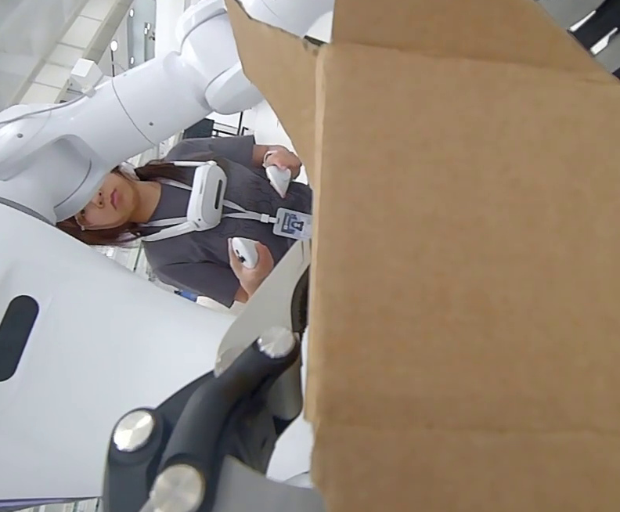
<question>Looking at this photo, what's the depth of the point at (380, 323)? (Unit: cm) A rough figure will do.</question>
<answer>The point at (380, 323) has a depth from the camera of 6 centimetres.</answer>
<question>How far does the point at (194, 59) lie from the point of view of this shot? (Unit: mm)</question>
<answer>The point at (194, 59) has a depth from the camera of 375 millimetres.</answer>
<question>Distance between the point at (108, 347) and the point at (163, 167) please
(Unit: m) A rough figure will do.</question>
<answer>The point at (108, 347) and the point at (163, 167) are 0.73 metres apart.</answer>
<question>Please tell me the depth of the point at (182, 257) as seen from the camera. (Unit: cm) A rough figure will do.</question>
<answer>The point at (182, 257) is at a depth of 94 centimetres.</answer>
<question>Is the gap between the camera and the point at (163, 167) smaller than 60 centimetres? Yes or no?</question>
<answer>No</answer>
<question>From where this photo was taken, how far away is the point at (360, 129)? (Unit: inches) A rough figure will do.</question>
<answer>The depth of the point at (360, 129) is 3 inches.</answer>
